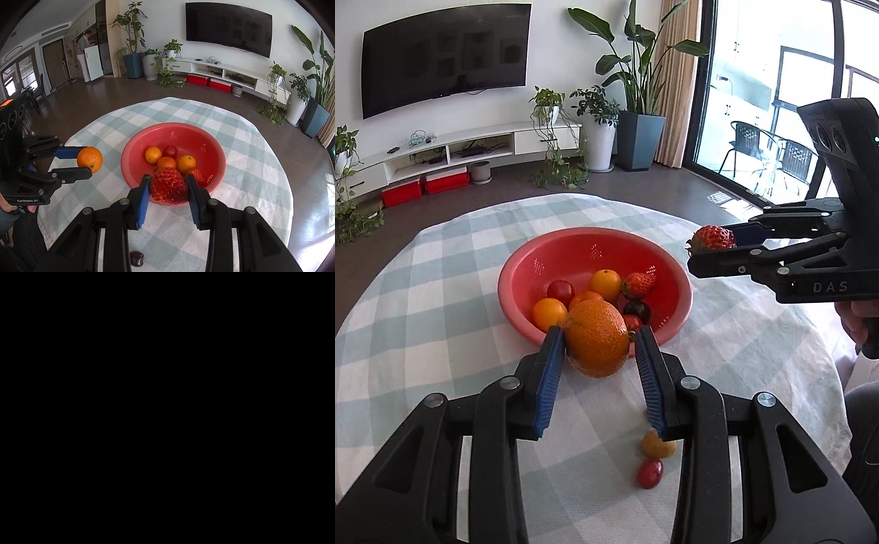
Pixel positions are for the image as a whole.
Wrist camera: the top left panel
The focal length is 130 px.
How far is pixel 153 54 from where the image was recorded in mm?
1785

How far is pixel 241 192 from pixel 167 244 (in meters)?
0.180

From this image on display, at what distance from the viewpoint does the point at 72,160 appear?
0.296 meters

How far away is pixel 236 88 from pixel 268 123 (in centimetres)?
72.1

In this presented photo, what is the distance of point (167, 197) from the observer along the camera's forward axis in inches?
3.92

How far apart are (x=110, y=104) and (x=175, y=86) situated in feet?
3.333

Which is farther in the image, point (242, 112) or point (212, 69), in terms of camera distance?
point (212, 69)

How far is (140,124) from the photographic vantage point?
0.397 meters

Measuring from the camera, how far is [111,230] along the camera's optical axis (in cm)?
5.2

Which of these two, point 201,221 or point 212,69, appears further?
point 212,69

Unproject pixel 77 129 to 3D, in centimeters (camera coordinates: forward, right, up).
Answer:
(128.2, -110.7, 20.4)

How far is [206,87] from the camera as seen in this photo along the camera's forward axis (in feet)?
6.008

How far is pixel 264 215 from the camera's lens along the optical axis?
181 millimetres

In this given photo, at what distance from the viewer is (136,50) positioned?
1.985 m

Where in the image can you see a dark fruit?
[136,258]

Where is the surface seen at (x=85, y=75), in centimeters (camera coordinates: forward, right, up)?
(245.4, -214.2, 181.2)

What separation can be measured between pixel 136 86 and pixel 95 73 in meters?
1.650

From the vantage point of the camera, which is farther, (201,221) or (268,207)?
(268,207)
